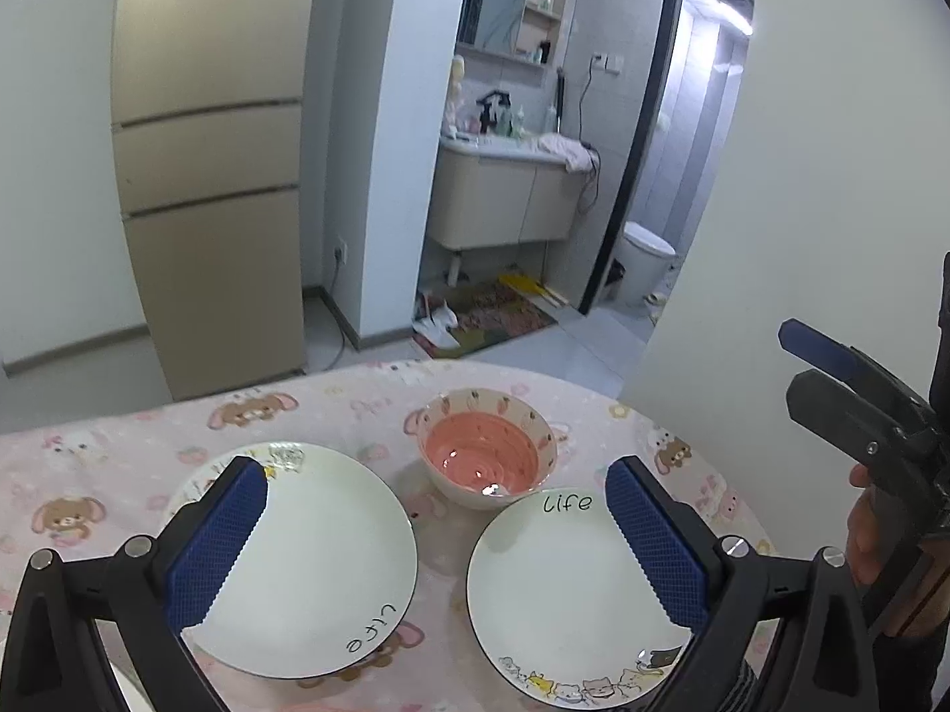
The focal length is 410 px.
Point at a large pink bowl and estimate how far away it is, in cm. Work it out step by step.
Pixel: (479, 439)
Opposite edges: (428, 468), (546, 422)
Size in pixels = sqrt((546 - 428)^2 + (468 - 422)^2) = 127 px
Physical size ≈ 11.7 cm
Distance = focal length * physical size / size in pixels = 410 * 11.7 / 127 = 37.8 cm
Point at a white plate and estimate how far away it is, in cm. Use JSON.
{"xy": [568, 619], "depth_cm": 26.0}
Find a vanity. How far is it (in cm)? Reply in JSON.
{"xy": [502, 191], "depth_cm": 154.2}
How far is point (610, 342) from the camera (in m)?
2.013
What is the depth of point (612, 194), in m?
1.793
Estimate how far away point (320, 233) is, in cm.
174.9
